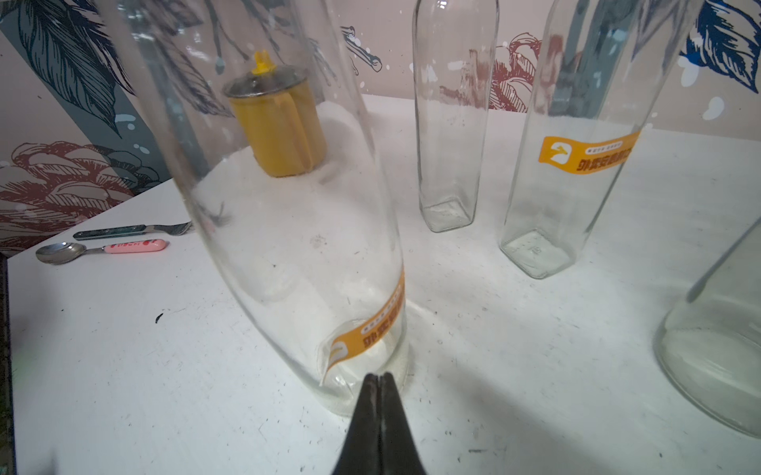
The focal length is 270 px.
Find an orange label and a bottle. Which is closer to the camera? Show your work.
Orange label: pixel (577, 157), depth ≈ 16.7 cm
Bottle: pixel (453, 25), depth ≈ 18.9 cm
Comparison: 16.7 < 18.9
Answer: orange label
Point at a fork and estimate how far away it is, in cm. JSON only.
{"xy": [178, 230], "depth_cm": 37.2}
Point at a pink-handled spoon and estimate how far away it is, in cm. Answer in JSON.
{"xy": [62, 253], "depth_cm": 35.9}
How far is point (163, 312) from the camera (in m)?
0.275
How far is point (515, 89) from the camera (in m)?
0.514
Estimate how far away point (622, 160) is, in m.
0.178
